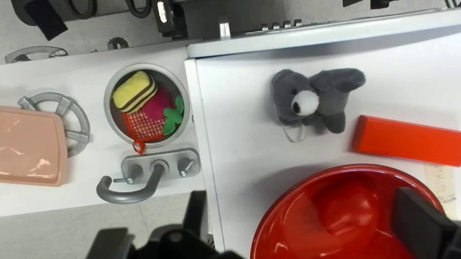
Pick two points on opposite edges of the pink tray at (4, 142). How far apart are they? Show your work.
Real size ≈ 14.8 cm
Edge pixels: (1, 182), (8, 107)
Size in the image = √((8 − 1)² + (182 − 107)²) = 75 px
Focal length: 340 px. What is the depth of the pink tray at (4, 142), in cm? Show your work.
Depth = focal length × real size ÷ size in the image = 340 × 14.8 ÷ 75 = 67.1 cm
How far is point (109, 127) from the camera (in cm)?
65.9
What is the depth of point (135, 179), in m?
0.653
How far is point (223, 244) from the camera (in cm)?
32.4
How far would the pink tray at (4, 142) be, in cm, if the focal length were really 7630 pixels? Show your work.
Depth = focal length × real size ÷ size in the image = 7630 × 14.8 ÷ 75 = 1505.7 cm
